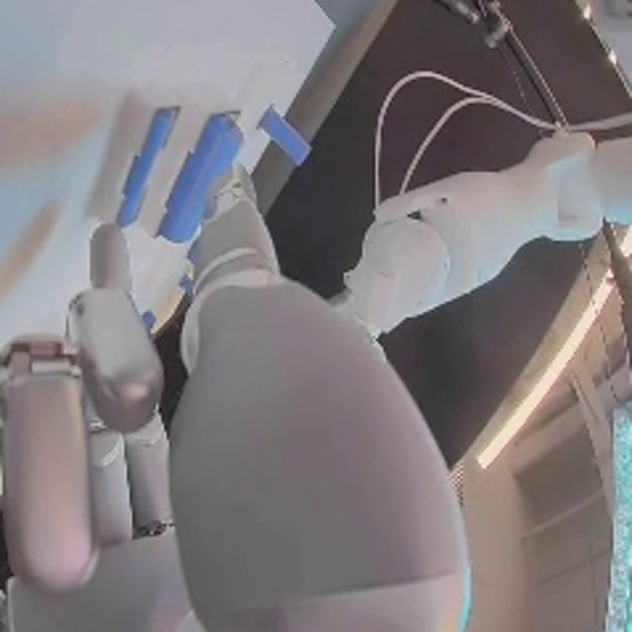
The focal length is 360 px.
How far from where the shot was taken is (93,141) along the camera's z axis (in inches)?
4.12

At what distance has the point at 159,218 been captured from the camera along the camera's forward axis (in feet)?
0.552

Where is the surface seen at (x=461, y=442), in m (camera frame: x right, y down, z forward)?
(0.547, 0.356, 1.280)

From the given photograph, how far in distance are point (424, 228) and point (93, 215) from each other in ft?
1.131

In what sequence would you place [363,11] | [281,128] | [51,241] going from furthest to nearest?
[363,11]
[281,128]
[51,241]

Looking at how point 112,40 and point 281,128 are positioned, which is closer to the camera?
point 112,40

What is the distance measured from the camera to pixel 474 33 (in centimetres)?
62.9

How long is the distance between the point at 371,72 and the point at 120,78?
0.692m

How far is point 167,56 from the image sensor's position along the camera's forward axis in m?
0.115

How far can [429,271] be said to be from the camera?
0.396m

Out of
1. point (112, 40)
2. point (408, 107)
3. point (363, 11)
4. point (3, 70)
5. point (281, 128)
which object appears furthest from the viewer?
point (408, 107)

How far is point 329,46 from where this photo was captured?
348 millimetres

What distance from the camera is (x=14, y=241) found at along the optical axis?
92mm

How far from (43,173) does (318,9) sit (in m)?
0.233

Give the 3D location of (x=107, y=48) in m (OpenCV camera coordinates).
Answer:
(-0.058, -0.067, 0.084)

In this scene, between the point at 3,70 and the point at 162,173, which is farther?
the point at 162,173

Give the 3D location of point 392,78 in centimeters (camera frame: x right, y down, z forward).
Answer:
(17.5, -37.5, 68.1)

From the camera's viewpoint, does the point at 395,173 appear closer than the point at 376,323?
No

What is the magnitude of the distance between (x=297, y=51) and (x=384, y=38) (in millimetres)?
509

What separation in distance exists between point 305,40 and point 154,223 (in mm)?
179

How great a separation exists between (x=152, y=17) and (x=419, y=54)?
707 millimetres

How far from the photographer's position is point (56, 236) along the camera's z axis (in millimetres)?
116

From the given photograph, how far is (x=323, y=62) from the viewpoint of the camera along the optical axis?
14.64 inches
